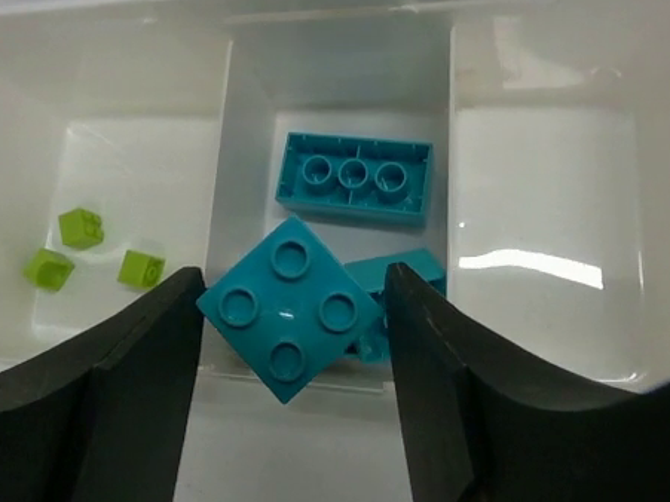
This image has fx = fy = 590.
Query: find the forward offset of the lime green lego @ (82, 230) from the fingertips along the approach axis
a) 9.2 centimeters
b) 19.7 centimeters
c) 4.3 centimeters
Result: a
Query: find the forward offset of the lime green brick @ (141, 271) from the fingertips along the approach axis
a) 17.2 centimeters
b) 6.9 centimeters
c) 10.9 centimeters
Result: b
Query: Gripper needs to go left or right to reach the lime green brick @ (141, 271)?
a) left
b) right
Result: a
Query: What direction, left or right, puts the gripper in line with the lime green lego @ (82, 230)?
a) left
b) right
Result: a
